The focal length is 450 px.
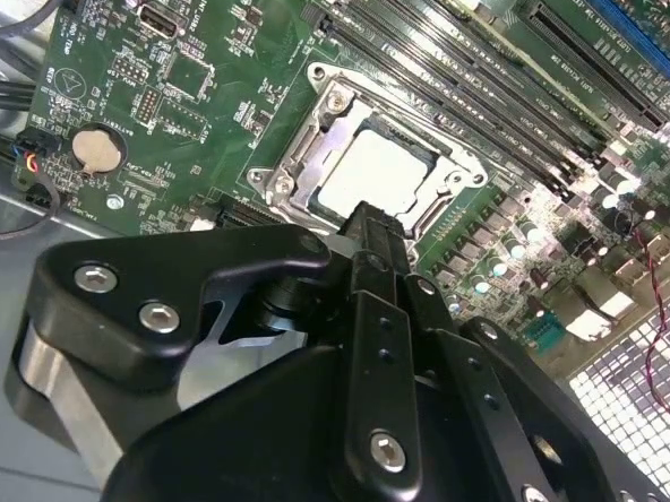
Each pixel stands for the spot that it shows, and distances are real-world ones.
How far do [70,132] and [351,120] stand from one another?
125 millimetres

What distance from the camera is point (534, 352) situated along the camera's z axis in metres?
0.288

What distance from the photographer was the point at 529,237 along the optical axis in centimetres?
23.8

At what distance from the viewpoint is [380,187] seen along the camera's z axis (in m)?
0.216

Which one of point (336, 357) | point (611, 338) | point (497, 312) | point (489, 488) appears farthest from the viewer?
point (497, 312)

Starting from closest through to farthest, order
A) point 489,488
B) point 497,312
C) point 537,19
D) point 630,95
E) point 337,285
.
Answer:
point 489,488
point 337,285
point 537,19
point 630,95
point 497,312

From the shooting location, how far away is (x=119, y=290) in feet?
0.240

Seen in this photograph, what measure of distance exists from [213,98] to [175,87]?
16 mm

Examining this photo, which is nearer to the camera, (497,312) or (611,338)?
(611,338)

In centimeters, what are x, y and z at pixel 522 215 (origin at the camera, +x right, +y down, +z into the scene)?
(10.2, -1.9, 24.1)

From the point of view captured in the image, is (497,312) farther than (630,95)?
Yes

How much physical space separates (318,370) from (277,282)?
3.0cm

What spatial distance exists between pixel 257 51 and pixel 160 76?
43mm

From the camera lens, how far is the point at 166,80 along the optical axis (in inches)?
7.50

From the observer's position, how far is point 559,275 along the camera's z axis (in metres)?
0.265

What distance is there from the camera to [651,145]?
0.728ft

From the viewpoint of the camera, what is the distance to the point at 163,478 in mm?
54

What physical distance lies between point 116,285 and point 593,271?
0.857 feet

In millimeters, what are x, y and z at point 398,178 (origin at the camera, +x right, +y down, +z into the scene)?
(30, -35, 213)

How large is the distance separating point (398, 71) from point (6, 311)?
0.597ft

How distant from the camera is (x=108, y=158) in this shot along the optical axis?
0.201 m

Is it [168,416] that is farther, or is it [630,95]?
[630,95]

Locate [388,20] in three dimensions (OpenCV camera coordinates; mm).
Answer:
(22, -93, 180)
